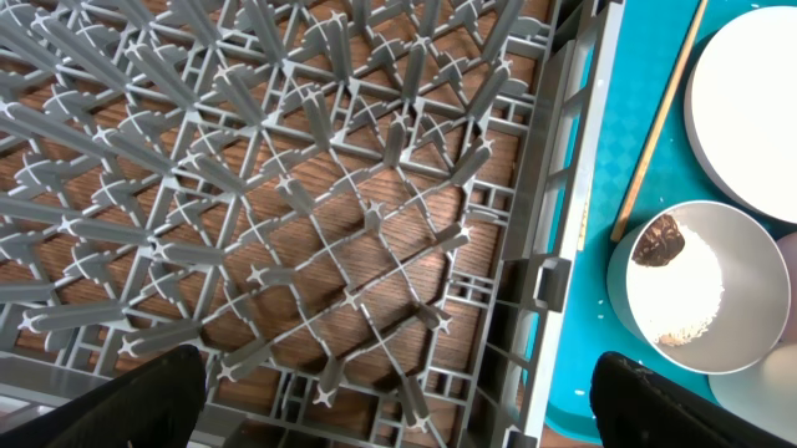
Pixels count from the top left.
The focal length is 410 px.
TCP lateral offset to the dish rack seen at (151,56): left 145mm
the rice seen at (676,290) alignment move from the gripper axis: right 220mm, down 114mm
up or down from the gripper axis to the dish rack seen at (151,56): up
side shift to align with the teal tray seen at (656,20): right 226mm
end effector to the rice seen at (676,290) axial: 193mm
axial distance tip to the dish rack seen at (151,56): 182mm
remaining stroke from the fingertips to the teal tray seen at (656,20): 326mm
